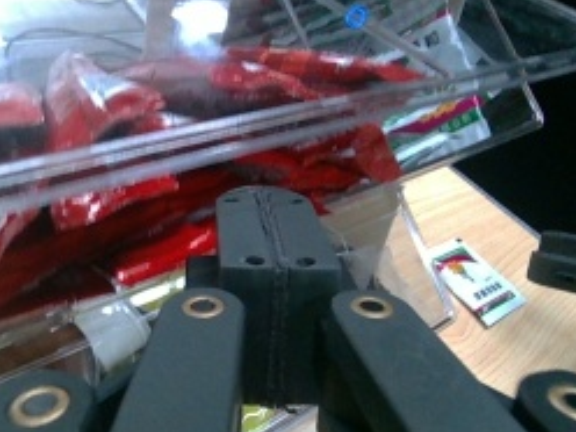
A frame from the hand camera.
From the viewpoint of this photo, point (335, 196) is 17.0 centimeters away.
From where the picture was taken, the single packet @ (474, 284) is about 47.7 centimeters away.
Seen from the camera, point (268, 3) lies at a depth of 19.0 centimeters.
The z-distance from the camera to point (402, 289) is 33.9 centimeters.
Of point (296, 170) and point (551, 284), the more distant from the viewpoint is point (551, 284).
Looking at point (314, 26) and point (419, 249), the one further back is point (419, 249).
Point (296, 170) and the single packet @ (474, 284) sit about 37.3 centimeters from each other.
